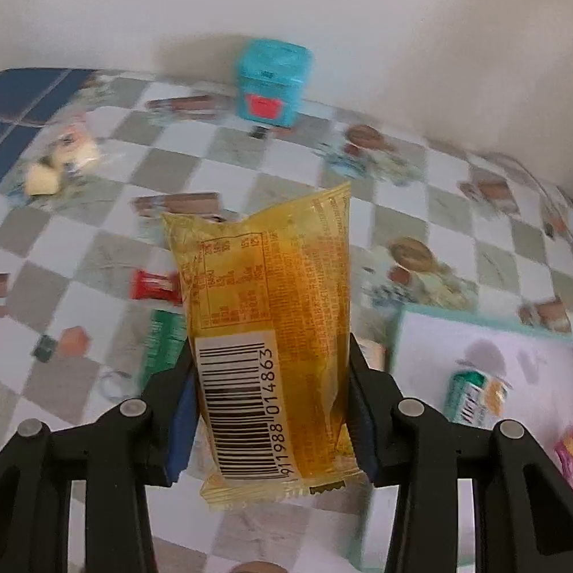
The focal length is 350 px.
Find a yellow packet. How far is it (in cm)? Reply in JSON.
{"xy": [264, 283], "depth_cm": 9.4}
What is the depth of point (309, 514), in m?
0.22
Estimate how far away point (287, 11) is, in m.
0.36
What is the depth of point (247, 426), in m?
0.09
